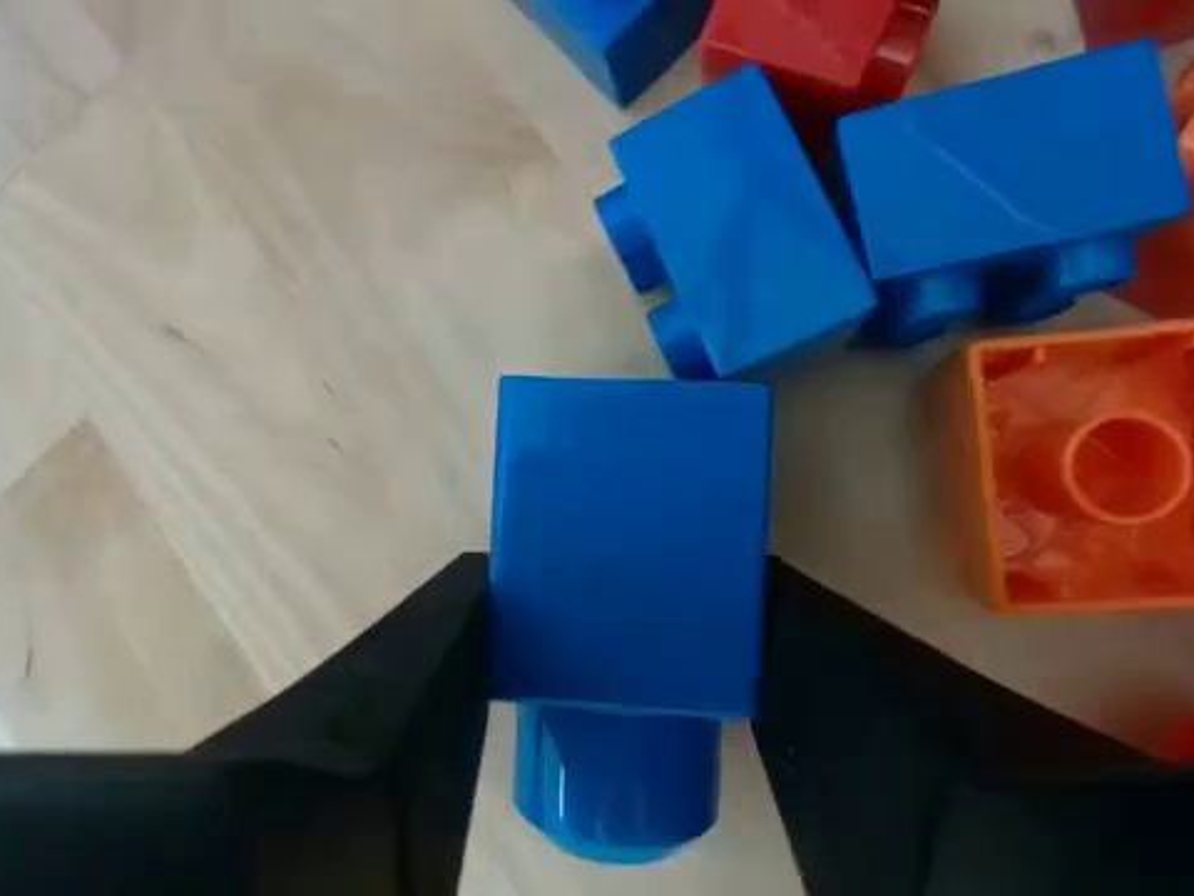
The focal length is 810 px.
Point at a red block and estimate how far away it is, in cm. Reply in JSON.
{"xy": [837, 48], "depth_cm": 9.1}
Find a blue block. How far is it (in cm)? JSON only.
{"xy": [722, 225], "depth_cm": 9.3}
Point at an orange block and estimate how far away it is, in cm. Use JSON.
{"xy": [1120, 436], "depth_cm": 9.7}
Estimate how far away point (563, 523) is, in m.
0.09
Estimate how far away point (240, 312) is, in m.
0.14
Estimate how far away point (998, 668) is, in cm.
11.2
